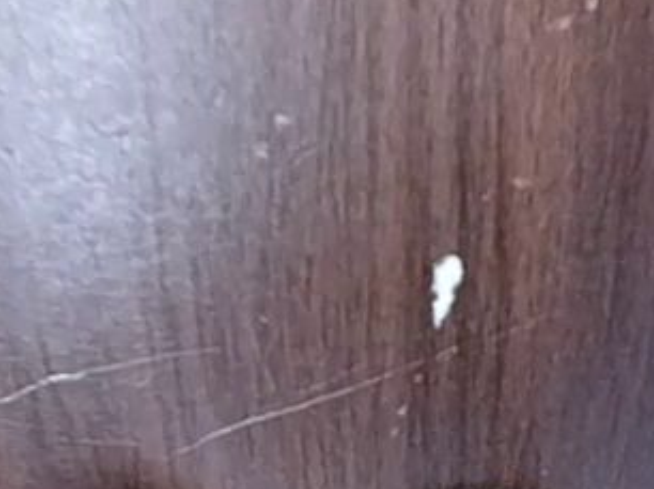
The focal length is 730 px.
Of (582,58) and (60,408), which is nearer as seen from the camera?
(582,58)

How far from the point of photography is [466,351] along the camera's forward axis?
8.9 centimetres

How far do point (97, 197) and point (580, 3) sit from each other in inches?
2.35

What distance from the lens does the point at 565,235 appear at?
8.3cm

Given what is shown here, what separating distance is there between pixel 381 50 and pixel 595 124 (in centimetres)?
2.6

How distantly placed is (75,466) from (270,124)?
0.190 ft

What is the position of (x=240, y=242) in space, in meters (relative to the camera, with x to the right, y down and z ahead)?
(-0.010, 0.000, 0.086)

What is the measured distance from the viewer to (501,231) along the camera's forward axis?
0.083 meters

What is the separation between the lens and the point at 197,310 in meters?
0.089

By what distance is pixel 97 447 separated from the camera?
9.8cm

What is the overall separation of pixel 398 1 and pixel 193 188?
31 millimetres

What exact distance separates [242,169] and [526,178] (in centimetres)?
3.2

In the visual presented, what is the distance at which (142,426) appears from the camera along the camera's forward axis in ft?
0.314

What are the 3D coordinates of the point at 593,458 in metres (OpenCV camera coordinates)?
(0.037, 0.030, 0.094)

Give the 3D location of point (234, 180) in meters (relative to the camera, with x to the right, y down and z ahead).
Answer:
(-0.011, -0.007, 0.083)

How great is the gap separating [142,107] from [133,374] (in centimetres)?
3.5

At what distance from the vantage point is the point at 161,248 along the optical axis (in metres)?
0.086

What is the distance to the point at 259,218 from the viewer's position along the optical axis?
3.32 inches

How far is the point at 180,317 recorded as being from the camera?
0.090m
